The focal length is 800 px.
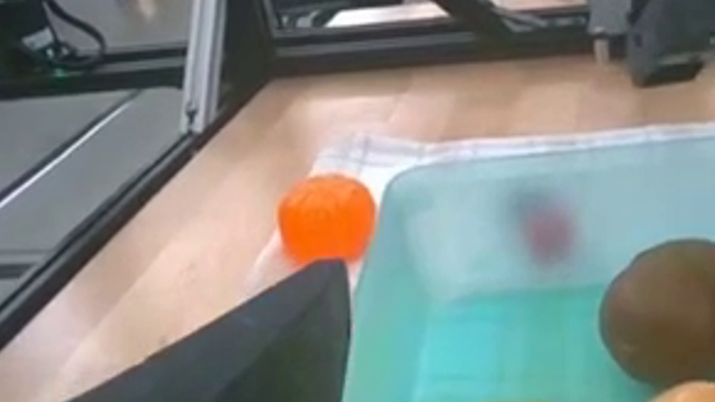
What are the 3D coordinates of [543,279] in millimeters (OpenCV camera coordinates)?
(89, 38, 374)

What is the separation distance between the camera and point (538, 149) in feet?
1.655

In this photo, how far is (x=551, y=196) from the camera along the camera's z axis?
362mm

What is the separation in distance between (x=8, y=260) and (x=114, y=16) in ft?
6.422

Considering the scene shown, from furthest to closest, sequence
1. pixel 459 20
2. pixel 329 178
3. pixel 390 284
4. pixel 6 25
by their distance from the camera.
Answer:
pixel 6 25
pixel 459 20
pixel 329 178
pixel 390 284

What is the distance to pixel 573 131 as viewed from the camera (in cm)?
51.9

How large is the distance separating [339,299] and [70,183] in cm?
292.0

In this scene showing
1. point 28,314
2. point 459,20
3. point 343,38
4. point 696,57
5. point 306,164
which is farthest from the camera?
point 343,38

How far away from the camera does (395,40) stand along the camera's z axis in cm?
69.5

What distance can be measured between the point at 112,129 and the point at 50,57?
8.376 ft

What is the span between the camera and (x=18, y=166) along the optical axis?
10.275 ft

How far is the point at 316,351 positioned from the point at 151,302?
14.84 inches

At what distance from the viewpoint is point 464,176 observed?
360 mm

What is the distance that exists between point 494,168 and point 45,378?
0.774 ft

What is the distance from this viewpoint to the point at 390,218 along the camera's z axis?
1.108 feet

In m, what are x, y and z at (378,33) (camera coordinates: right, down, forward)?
(0.021, -0.150, 0.720)

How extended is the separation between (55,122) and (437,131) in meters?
3.165

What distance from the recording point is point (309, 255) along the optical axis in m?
0.428

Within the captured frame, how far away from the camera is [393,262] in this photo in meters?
0.334

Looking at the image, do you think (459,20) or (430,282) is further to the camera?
(459,20)

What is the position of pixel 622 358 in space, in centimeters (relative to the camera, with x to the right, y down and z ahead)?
(10.0, 6.0, 29.1)

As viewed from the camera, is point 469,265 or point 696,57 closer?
point 696,57
